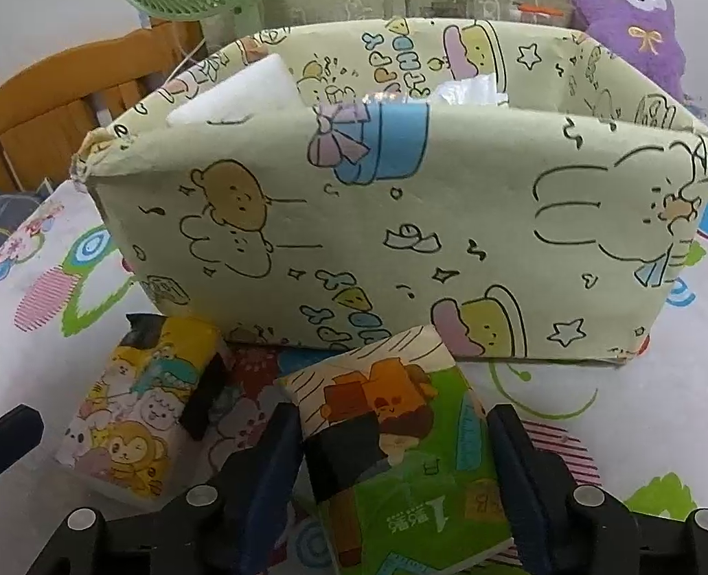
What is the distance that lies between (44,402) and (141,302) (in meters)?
0.076

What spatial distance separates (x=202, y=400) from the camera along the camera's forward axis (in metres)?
0.145

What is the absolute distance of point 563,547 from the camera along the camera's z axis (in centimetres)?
5.9

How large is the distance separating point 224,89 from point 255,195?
7.4 cm

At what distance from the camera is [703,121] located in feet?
1.061

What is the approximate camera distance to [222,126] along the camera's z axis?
98 millimetres

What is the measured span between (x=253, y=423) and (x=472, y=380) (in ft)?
0.271

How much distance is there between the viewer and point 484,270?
0.117 meters

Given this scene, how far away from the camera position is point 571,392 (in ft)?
0.453

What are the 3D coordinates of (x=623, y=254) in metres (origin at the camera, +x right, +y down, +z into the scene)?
(0.076, -0.010, 0.103)

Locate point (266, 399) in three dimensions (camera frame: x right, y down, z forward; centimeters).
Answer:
(-3.4, 4.2, 15.6)

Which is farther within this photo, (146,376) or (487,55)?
(487,55)

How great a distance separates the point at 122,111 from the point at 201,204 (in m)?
0.736

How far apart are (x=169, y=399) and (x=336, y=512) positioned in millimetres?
71

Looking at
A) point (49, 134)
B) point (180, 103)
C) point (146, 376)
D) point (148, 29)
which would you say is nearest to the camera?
point (146, 376)

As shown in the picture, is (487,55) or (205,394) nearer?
(205,394)

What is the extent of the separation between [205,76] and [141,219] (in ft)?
0.310

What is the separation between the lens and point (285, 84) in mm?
173

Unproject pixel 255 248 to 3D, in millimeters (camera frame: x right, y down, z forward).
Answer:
(-30, -12, 125)

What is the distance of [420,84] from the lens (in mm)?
215

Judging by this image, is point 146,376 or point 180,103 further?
point 180,103

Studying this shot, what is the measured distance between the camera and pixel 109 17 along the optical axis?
544mm

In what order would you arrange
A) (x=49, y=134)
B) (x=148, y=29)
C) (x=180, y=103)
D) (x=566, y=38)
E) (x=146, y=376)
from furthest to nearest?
1. (x=49, y=134)
2. (x=148, y=29)
3. (x=566, y=38)
4. (x=180, y=103)
5. (x=146, y=376)
